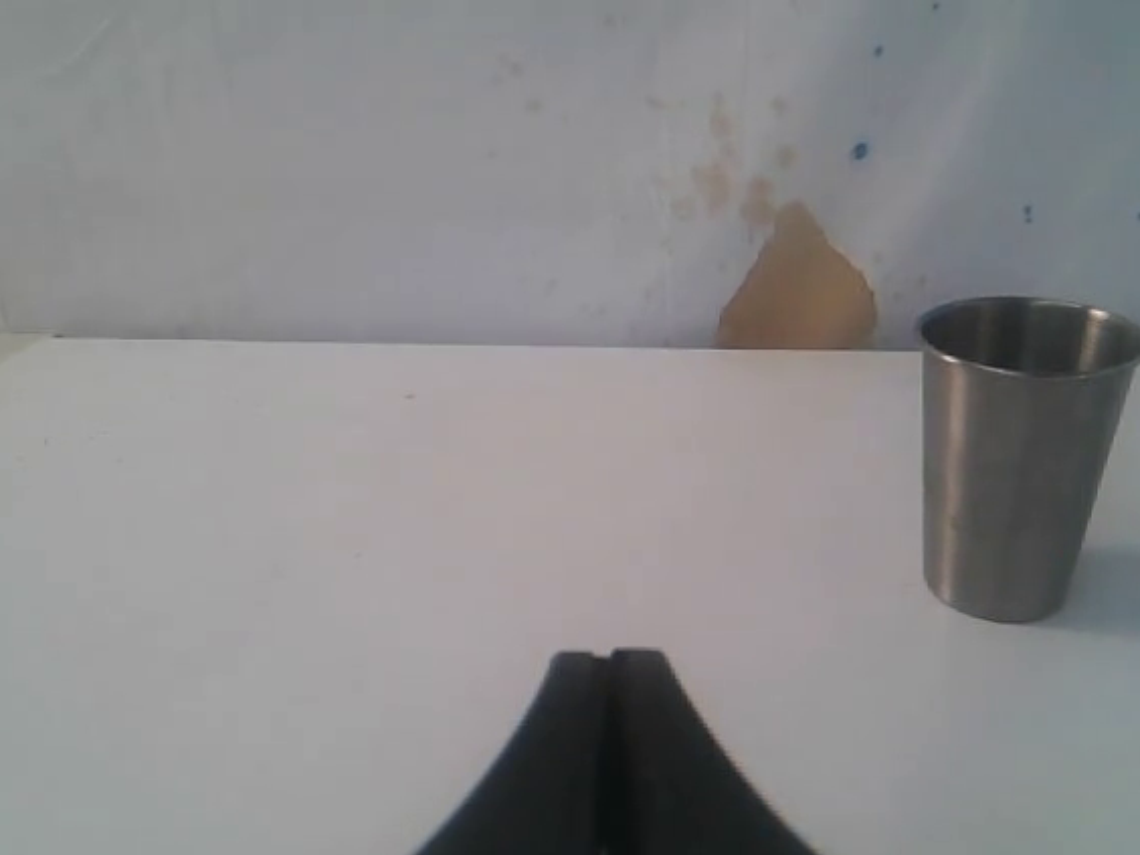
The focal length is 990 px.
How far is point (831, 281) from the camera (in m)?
0.701
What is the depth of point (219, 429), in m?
0.635
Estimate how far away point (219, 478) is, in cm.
57.6
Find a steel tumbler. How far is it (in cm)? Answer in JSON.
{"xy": [1023, 455], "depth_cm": 39.2}
